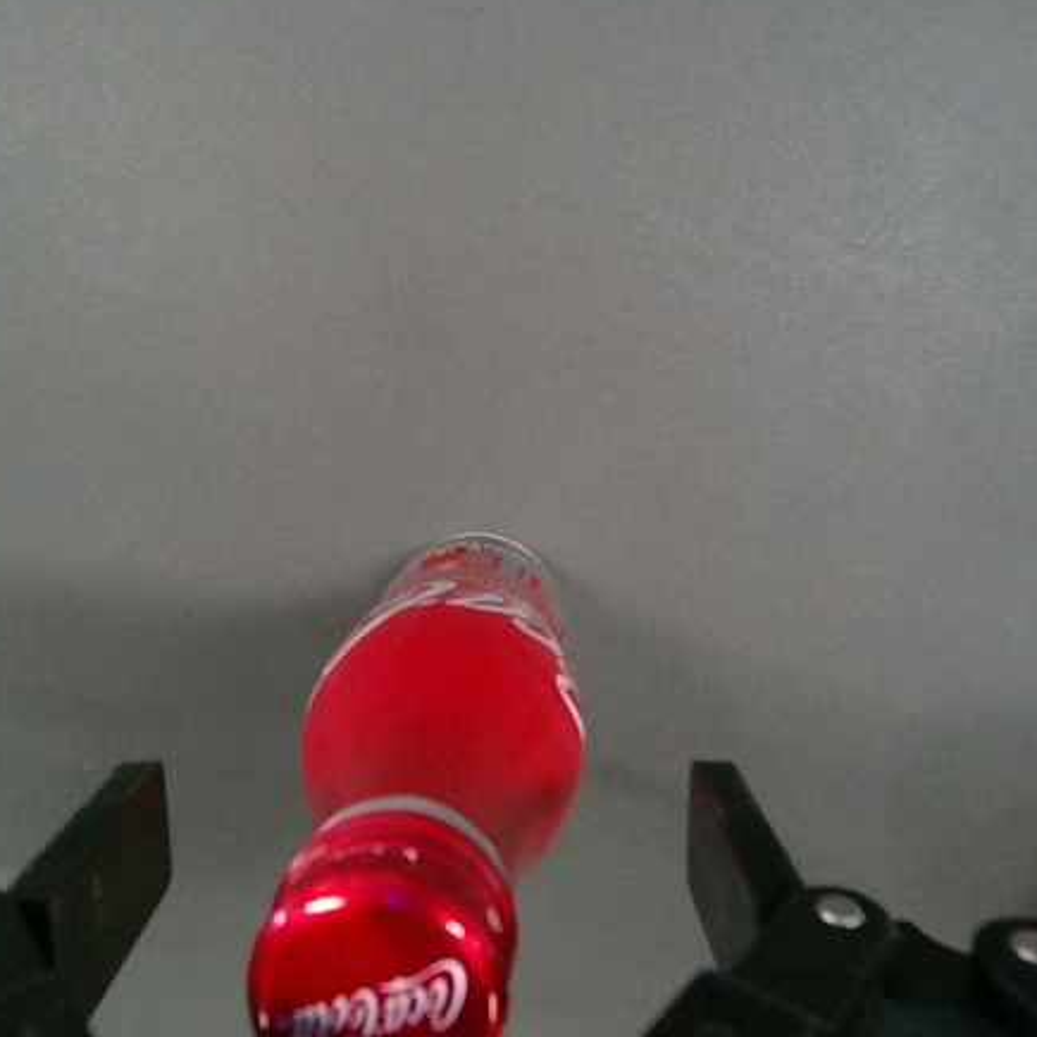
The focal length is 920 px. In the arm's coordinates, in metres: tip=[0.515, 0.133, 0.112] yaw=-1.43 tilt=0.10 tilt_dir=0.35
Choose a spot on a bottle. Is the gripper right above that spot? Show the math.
Bottle: pixel (442, 737)
Spot straight below the gripper: (418, 781)
Gap right in the image ≈ 0.004 m
Gap up in the image ≈ 0.009 m
Image right, in the arm's axes = (cos(yaw), sin(yaw)) = (cos(-1.43), sin(-1.43)) = (0.140, -0.990)
Image up, in the arm's axes = (-sin(yaw), cos(yaw)) = (0.990, 0.140)
Move = gap right * image right + gap up * image up = 0.004 * (0.140, -0.990) + 0.009 * (0.990, 0.140) = (0.009, -0.003) m
Goal = tip + move = (0.515, 0.133) + (0.009, -0.003) = (0.524, 0.130) m
Distance to move = sqrt(0.009^2 + (-0.003)^2) = 0.009 m
Lined up (within 0.02 m)? 0.009 < 0.02, so yes
